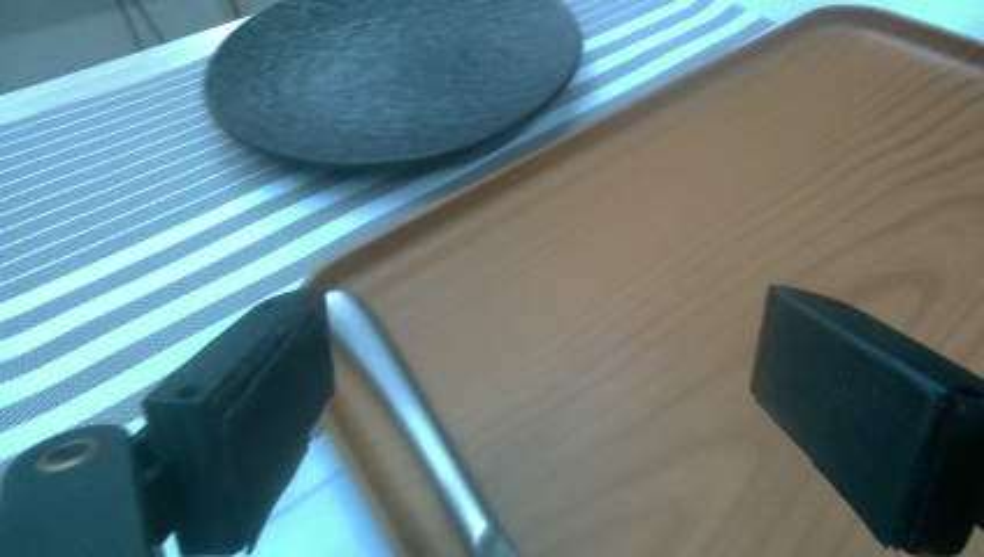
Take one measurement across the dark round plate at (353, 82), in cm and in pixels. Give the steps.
Actual size ≈ 19.2 cm
Edges: (207, 82), (567, 82)
Apparent size = 567 - 207 = 360 px
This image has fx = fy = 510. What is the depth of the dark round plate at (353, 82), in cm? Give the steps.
Depth = focal length * actual size / apparent size = 510 * 19.2 / 360 = 27.2 cm
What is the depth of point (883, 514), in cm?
6.7
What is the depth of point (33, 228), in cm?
23.5
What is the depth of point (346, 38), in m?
0.304
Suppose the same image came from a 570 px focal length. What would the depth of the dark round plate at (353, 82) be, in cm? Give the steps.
Depth = focal length * actual size / apparent size = 570 * 19.2 / 360 = 30.4 cm
